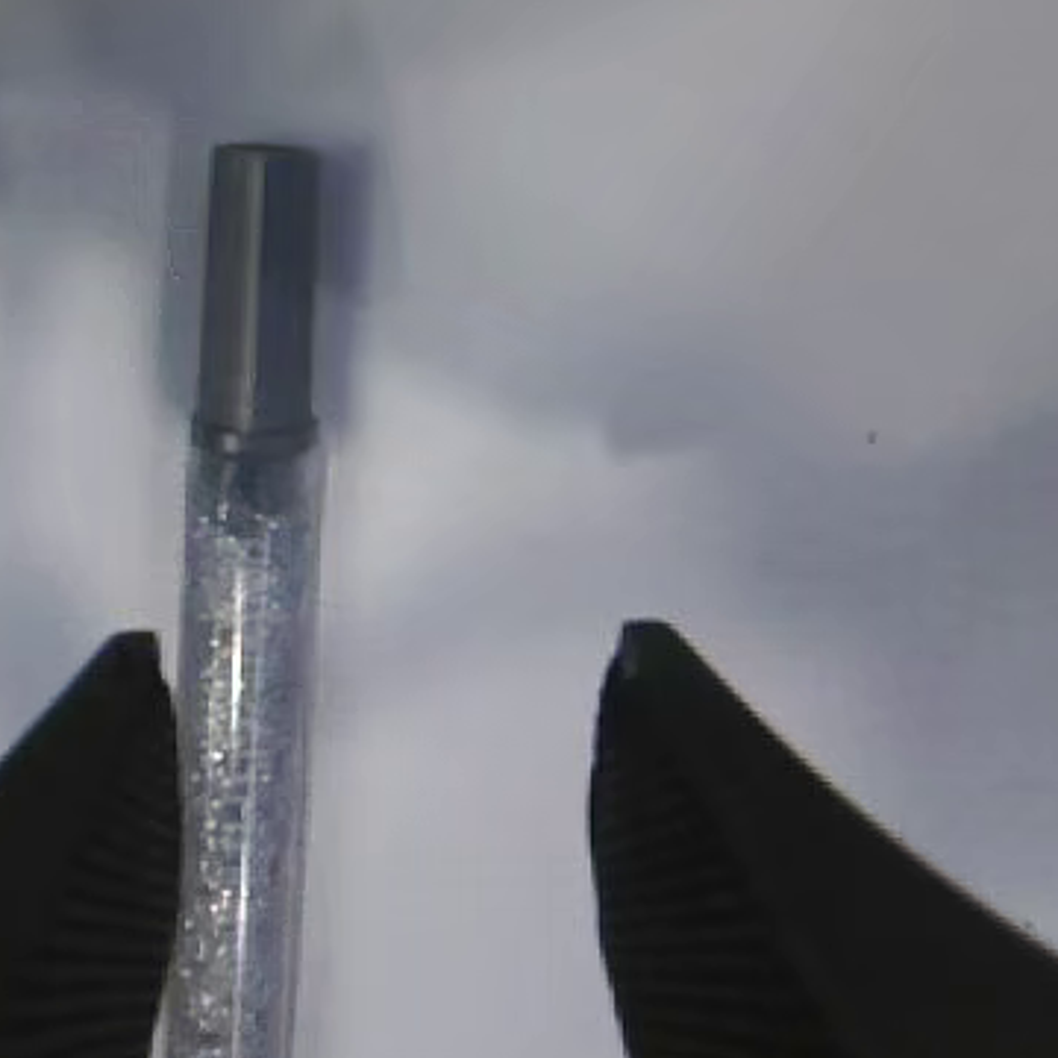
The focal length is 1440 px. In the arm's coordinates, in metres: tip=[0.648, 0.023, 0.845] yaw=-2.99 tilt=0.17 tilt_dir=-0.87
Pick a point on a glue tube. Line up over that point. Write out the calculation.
Glue tube: at (245, 689)
Spot straight below the gripper: (405, 477)
Offset right in the picture ≈ -0.018 m
Offset up in the picture ≈ -0.023 m
Picture right, in the arm's axes = (cos(yaw), sin(yaw)) = (cos(-2.99), sin(-2.99)) = (-0.989, -0.151)
Picture up, in the arm's axes = (-sin(yaw), cos(yaw)) = (0.151, -0.989)
Move = offset right × picture right + offset up × picture up = -0.018 × (-0.989, -0.151) + (-0.023) × (0.151, -0.989) = (0.014, 0.025) m
New position = tip + move = (0.648, 0.023) + (0.014, 0.025) = (0.662, 0.048) m
Distance to move = √(0.014² + 0.025²) = 0.029 m
Lined up to begin with (within 0.02 m)? 0.029 ≥ 0.02, so no
